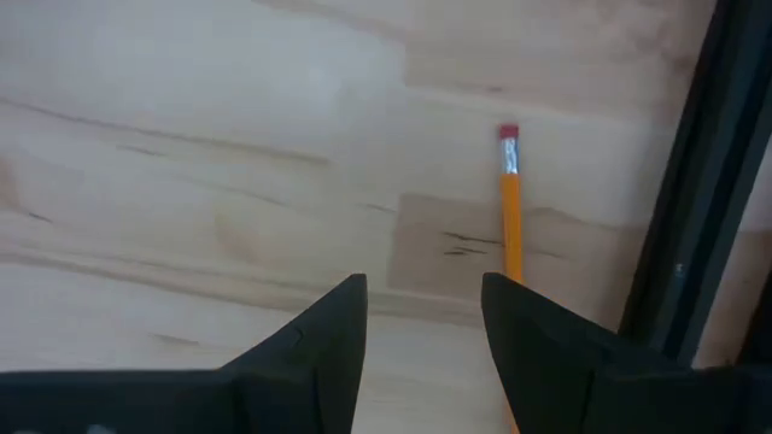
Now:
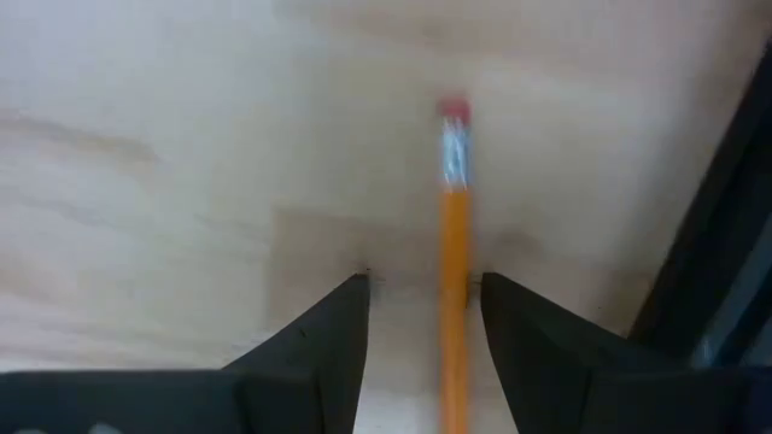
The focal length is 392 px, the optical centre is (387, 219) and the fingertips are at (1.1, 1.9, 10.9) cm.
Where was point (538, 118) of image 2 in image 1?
[559, 135]
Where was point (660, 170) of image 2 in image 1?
[640, 159]
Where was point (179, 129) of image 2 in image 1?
[343, 148]
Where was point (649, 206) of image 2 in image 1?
[636, 182]
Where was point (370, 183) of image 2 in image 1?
[458, 178]
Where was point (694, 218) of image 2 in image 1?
[666, 187]
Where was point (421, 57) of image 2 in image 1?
[488, 102]
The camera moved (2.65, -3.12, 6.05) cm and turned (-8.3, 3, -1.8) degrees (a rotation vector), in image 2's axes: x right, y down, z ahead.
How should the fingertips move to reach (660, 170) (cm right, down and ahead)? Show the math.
In image 1: (640, 159)
Lens distortion: small
With the camera's turn undone = (640, 159) rotated by (8.3, -3, 1.8) degrees = (622, 110)
Disparity in y = 110 − 170 = -60 px
Pixels from centre = 110 − 219 = -109 px
Depth = (focal length × move down − pixels from centre × move ahead) ÷ disparity = (392 × (-3.12) − (-109) × 6.05) ÷ (-60) = (-1223.04 − (-659.45)) ÷ (-60) = -563.59 ÷ (-60) = 9.4 cm
Right of the camera = (x − centre x) × depth ÷ focal length = (660 − 387) × 9.4 ÷ 392 = 6.5 cm
Down from the camera = (y − centre y) × depth ÷ focal length = (170 − 219) × 9.4 ÷ 392 = -1.2 cm
From the fingertips = (right, down, depth) − fingertips = (6.5, -1.2, 9.4) − (1.1, 1.9, 10.9) = (5.4, -3.1, -1.5) cm
Between the fingers? no
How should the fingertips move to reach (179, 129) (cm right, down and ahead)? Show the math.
In image 1: (343, 148)
Lens distortion: small
With the camera's turn undone = (343, 148) rotated by (8.3, -3, 1.8) degrees = (323, 85)
Disparity in x = 323 − 179 = 144 px
Pixels from centre = 323 − 387 = -64 px
Depth = (focal length × move right − pixels from centre × move ahead) ÷ disparity = (392 × 2.65 − (-64) × 6.05) ÷ 144 = (1038.8 − (-387.2)) ÷ 144 = 1426 ÷ 144 = 9.9 cm
Right of the camera = (x − centre x) × depth ÷ focal length = (179 − 387) × 9.9 ÷ 392 = -5.3 cm
Down from the camera = (y − centre y) × depth ÷ focal length = (129 − 219) × 9.9 ÷ 392 = -2.3 cm
From the fingertips = (right, down, depth) − fingertips = (-5.3, -2.3, 9.9) − (1.1, 1.9, 10.9) = (-6.4, -4.2, -1.0) cm
Between the fingers? no
